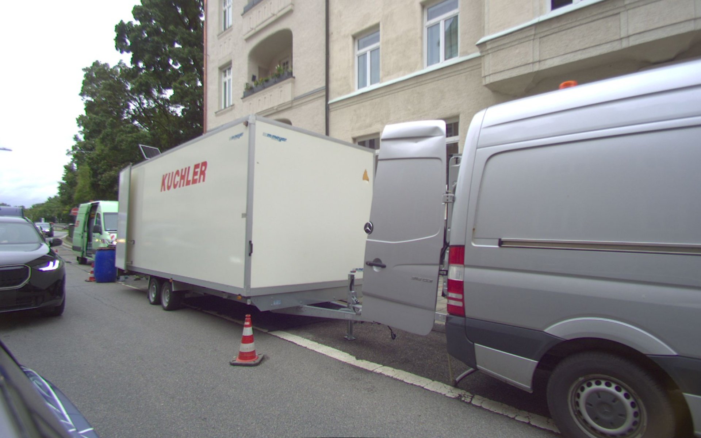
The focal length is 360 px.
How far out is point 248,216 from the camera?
456cm

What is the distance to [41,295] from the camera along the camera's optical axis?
5.47m

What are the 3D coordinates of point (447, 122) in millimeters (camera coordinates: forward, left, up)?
(3241, -906, 823)

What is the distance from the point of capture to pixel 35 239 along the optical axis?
6.51m

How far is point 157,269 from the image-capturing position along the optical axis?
6.79 meters

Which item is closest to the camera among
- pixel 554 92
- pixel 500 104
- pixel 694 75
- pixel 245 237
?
pixel 694 75

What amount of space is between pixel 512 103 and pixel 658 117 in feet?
3.09

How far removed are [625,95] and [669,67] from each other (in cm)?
25

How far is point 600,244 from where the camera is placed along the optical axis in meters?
2.37

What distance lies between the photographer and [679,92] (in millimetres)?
2276

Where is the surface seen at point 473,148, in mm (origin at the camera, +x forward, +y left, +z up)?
(3117, -1098, 578)

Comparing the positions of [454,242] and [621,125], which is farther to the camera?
[454,242]

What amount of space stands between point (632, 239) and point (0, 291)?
7.33m

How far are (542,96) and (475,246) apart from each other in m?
1.23

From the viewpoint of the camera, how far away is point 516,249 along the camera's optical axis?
2752 millimetres

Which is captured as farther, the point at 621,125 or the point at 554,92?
the point at 554,92

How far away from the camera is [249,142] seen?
4634 mm

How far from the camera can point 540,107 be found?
281 centimetres

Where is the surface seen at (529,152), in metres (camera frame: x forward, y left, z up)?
(2.79, -1.41, 0.49)

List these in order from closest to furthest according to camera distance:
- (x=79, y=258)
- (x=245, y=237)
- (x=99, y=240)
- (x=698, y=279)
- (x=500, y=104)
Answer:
(x=698, y=279) → (x=500, y=104) → (x=245, y=237) → (x=99, y=240) → (x=79, y=258)

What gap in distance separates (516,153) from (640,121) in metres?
0.77

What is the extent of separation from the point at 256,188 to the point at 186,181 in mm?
2047

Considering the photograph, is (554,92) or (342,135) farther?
(342,135)
